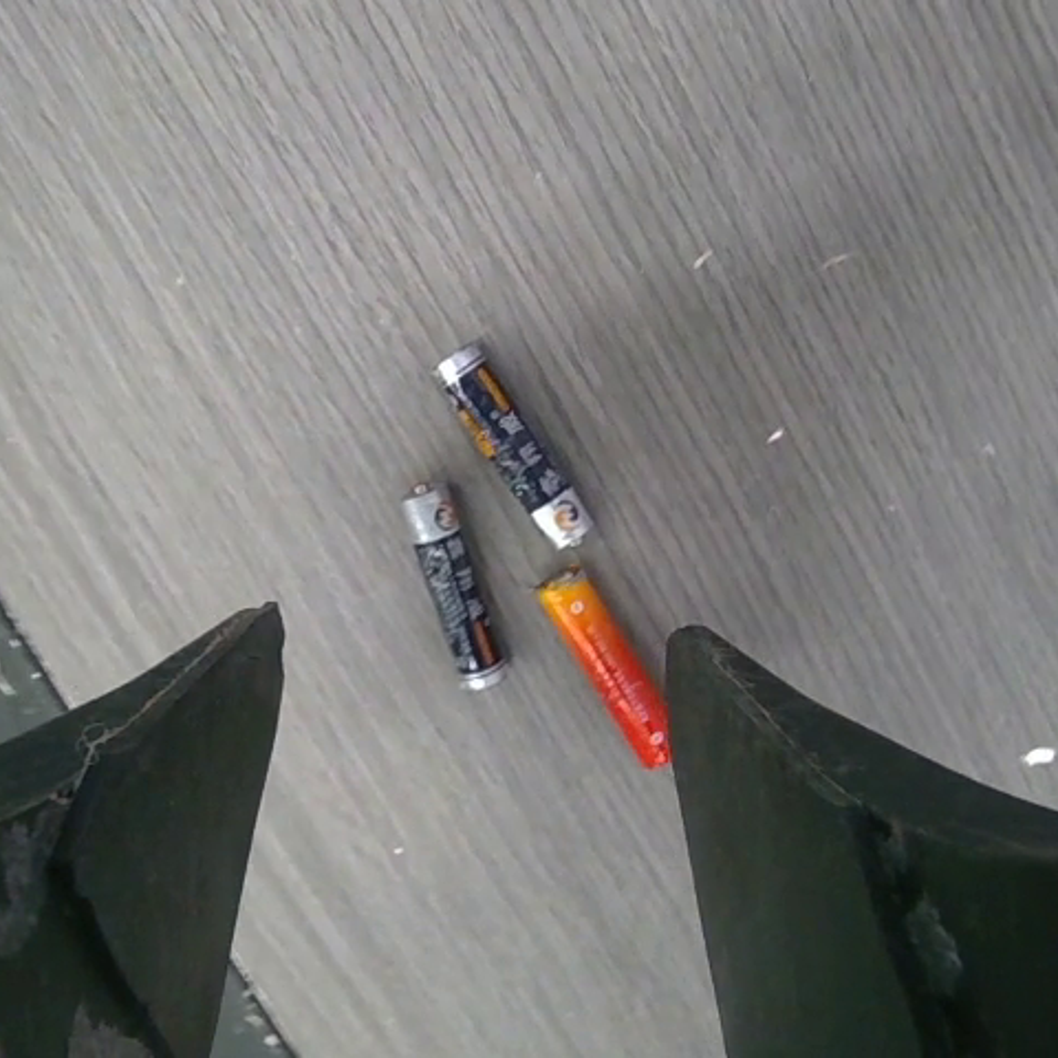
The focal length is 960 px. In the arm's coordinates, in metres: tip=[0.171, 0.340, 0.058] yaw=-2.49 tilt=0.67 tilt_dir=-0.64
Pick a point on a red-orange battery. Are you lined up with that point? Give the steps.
Red-orange battery: at (569, 600)
Where the gripper would land if it went straight down: (522, 562)
Gap right in the picture ≈ 0.011 m
Gap up in the picture ≈ -0.005 m
Picture right, in the arm's axes = (cos(yaw), sin(yaw)) = (cos(-2.49), sin(-2.49)) = (-0.795, -0.606)
Picture up, in the arm's axes = (-sin(yaw), cos(yaw)) = (0.606, -0.795)
Move = gap right · picture right + gap up · picture up = 0.011 · (-0.795, -0.606) + (-0.005) · (0.606, -0.795) = (-0.012, -0.003) m
Target = tip + move = (0.171, 0.340) + (-0.012, -0.003) = (0.159, 0.337) m
Distance to move = √((-0.012)² + (-0.003)²) = 0.012 m
Lined up (within 0.02 m)? 0.012 < 0.02, so yes
